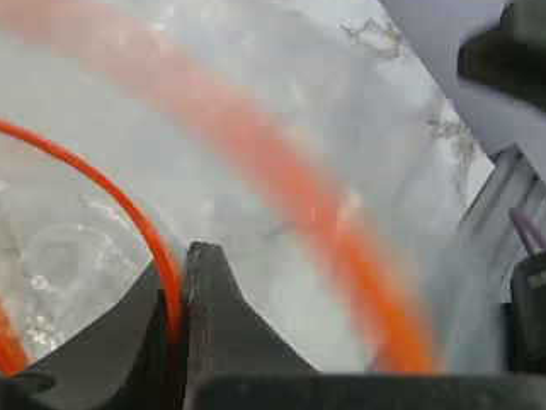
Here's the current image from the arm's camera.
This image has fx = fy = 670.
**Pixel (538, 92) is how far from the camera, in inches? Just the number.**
8

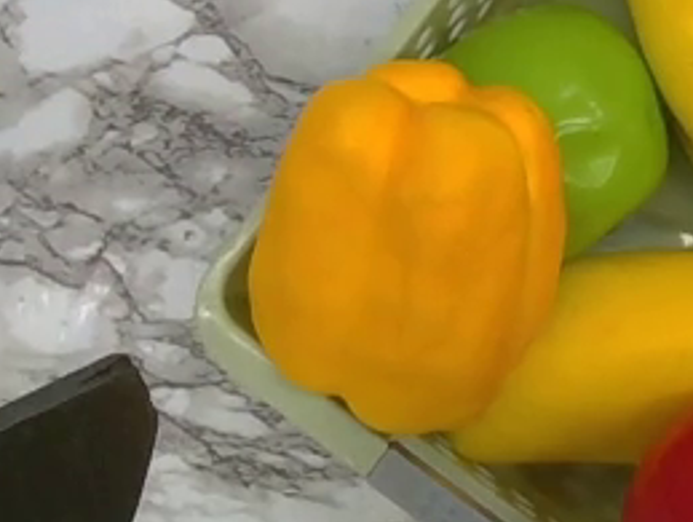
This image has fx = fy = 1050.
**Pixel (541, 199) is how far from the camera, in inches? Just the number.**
10

